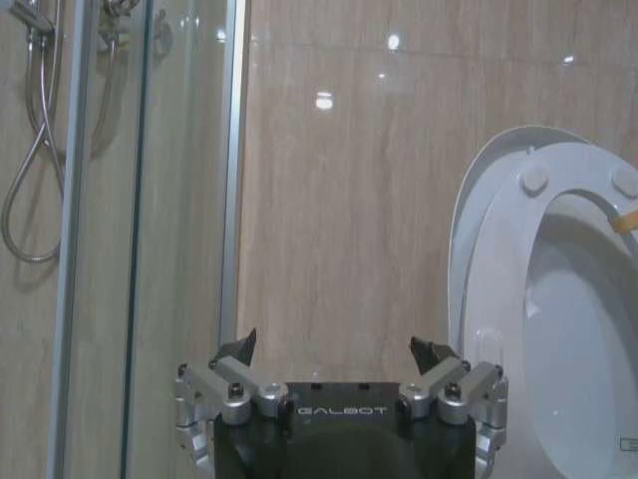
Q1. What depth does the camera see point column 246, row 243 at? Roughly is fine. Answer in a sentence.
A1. The estimated depth of point column 246, row 243 from the camera is 0.79 m.

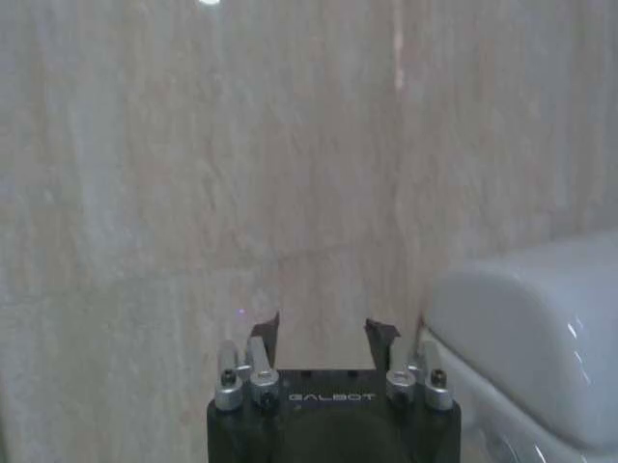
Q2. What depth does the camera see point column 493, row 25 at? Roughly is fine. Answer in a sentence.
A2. The estimated depth of point column 493, row 25 from the camera is 0.33 m.

